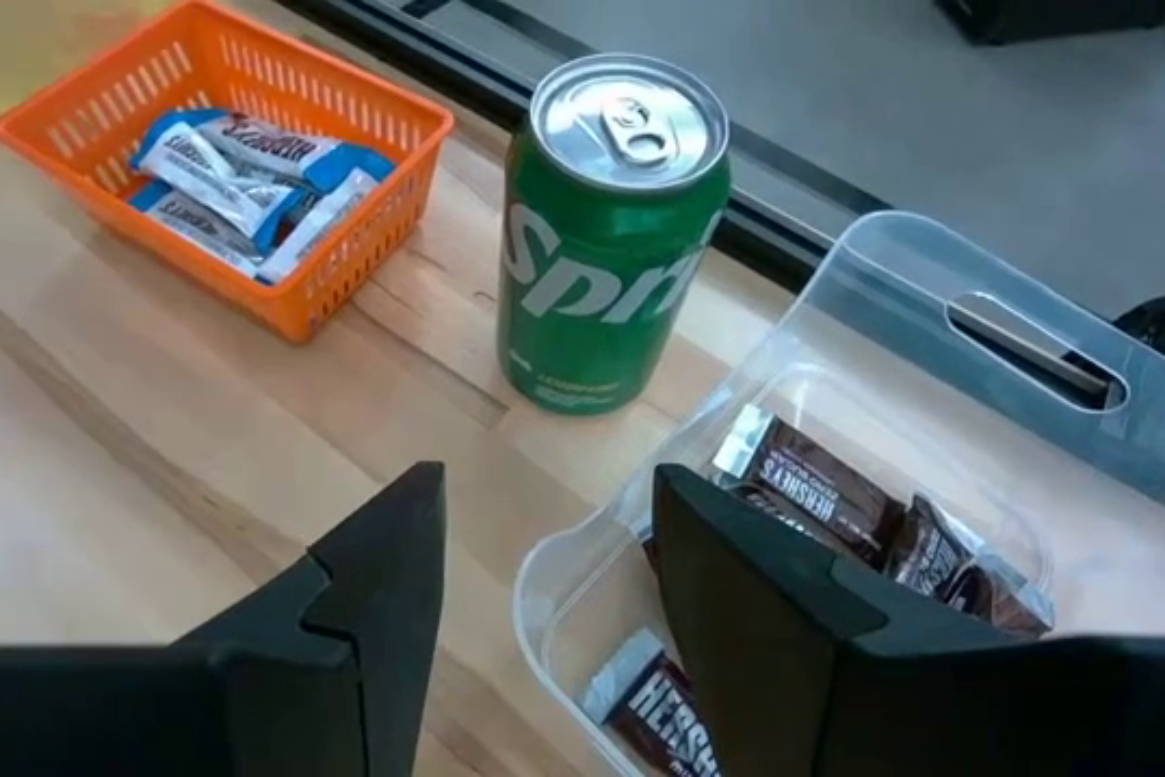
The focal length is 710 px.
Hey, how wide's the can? It measures about 6.0 cm.
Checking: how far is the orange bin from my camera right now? It's 31.3 cm away.
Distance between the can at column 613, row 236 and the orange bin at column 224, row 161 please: My estimate is 20.7 cm.
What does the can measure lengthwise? Estimated 12.3 cm.
